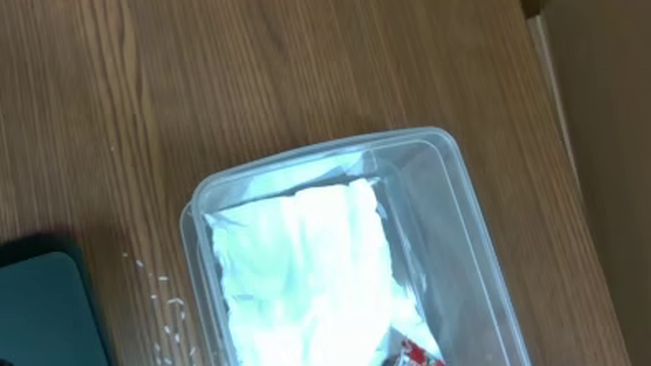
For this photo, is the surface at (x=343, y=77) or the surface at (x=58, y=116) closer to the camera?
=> surface at (x=58, y=116)
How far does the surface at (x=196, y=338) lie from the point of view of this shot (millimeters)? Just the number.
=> 394
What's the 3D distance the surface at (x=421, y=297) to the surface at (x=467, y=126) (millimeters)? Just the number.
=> 171
